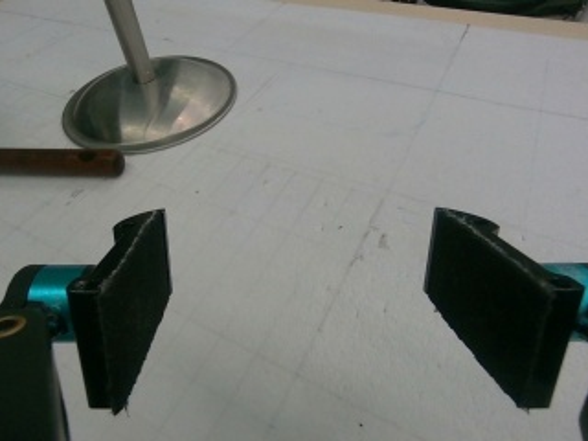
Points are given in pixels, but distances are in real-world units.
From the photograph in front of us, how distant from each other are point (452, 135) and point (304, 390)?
0.204m

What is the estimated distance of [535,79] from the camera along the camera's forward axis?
0.332m

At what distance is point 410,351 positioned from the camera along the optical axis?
0.183 metres

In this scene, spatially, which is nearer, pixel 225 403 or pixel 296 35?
pixel 225 403

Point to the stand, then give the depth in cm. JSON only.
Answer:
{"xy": [147, 87], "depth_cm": 31.6}

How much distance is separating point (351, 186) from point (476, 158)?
85mm

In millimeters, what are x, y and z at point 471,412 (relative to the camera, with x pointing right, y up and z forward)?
(70, -77, 166)

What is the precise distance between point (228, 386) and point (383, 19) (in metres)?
0.394

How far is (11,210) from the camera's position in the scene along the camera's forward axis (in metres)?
0.246

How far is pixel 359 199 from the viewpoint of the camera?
247 millimetres

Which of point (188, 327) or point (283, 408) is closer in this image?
point (283, 408)

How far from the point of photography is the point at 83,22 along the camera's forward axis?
0.454 metres

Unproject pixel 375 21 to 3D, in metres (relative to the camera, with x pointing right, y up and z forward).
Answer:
(0.083, 0.206, 0.419)

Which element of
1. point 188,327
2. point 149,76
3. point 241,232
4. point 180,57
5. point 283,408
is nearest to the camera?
point 283,408

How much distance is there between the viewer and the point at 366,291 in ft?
0.668

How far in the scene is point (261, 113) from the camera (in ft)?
1.026

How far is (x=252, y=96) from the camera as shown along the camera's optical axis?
330mm

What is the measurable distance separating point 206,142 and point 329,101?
0.340ft
